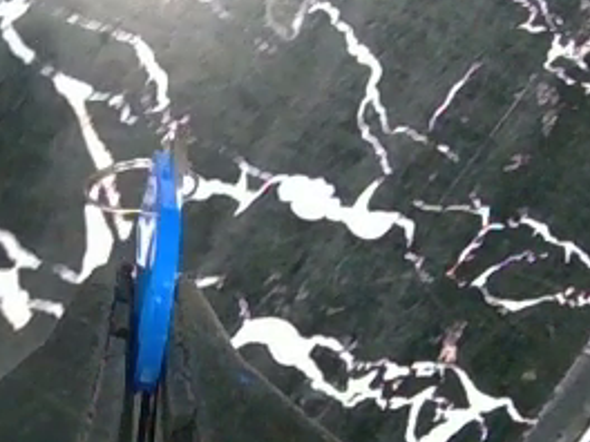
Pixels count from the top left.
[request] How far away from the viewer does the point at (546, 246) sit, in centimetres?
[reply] around 23.8 centimetres
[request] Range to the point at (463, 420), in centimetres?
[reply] around 24.9 centimetres
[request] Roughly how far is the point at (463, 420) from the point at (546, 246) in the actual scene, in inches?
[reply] around 1.9 inches
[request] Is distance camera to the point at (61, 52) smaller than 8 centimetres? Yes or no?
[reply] no
